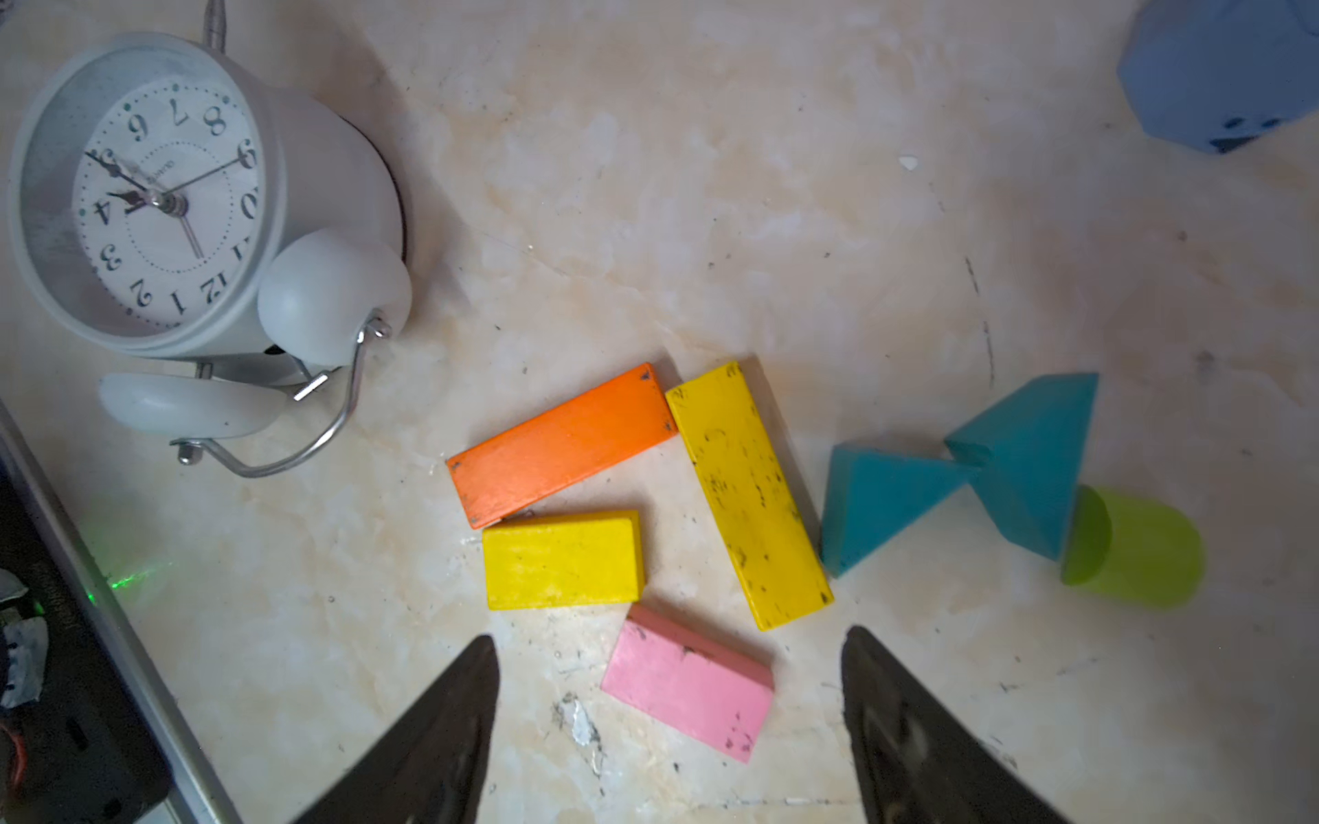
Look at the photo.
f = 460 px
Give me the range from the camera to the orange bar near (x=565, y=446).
0.180 meters
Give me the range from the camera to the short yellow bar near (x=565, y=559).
0.177 meters
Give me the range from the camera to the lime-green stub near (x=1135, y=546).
0.155 meters
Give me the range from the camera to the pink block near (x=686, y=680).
0.172 meters
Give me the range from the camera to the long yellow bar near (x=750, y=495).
0.170 meters
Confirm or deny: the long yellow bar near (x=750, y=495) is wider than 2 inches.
no
